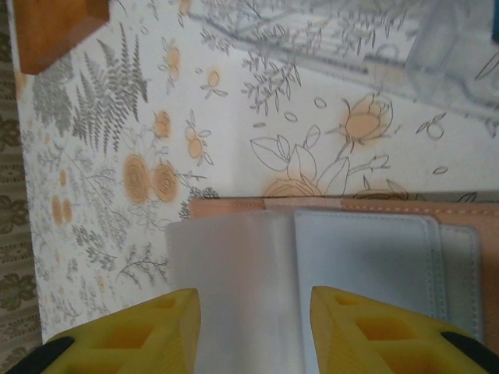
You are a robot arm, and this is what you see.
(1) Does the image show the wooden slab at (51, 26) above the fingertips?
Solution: yes
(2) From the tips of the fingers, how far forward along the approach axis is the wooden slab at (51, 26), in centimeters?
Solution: approximately 25.3 centimeters
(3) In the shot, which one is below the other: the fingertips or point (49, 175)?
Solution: the fingertips
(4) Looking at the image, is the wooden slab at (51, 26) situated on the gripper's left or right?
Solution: left
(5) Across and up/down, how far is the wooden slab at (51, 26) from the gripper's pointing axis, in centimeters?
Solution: left by 18.9 centimeters; up by 8.8 centimeters
